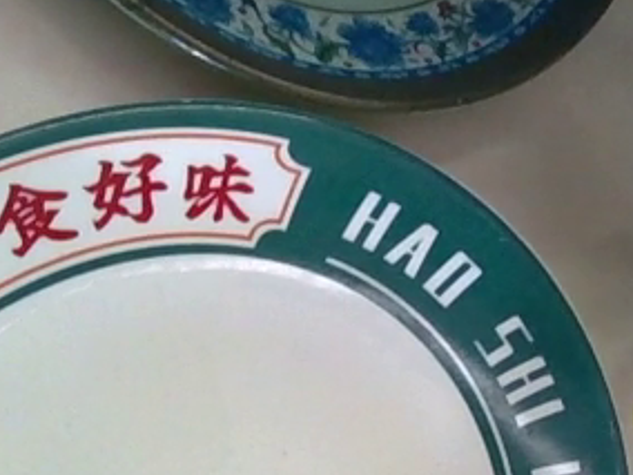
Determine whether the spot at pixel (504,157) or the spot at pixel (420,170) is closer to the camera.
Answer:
The spot at pixel (420,170).
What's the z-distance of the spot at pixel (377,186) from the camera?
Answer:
16.6 cm.
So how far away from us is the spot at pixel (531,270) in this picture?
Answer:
17.7 cm.
